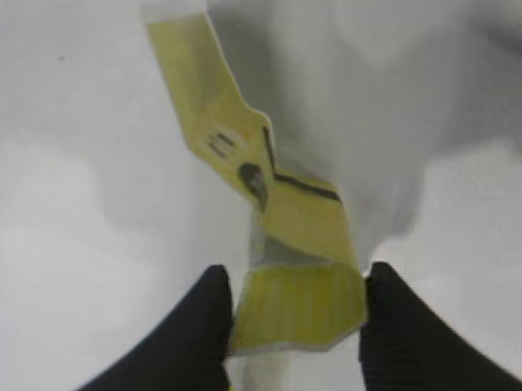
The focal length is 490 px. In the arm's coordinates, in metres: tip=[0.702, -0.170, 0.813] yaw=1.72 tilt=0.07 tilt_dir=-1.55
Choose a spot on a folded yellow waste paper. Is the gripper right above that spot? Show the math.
Folded yellow waste paper: at (275, 224)
Where the gripper would land: (294, 278)
Offset right in the image ≈ -0.005 m
Offset up in the image ≈ 0.016 m
Image right, in the arm's axes = (cos(yaw), sin(yaw)) = (cos(1.72), sin(1.72)) = (-0.149, 0.989)
Image up, in the arm's axes = (-sin(yaw), cos(yaw)) = (-0.989, -0.149)
Move = offset right · image right + offset up · image up = -0.005 · (-0.149, 0.989) + 0.016 · (-0.989, -0.149) = (-0.015, -0.007) m
Goal = tip + move = (0.702, -0.170) + (-0.015, -0.007) = (0.687, -0.177) m
Length of the move = √((-0.015)² + (-0.007)²) = 0.017 m
Lined up (within 0.02 m)? 0.017 < 0.02, so yes
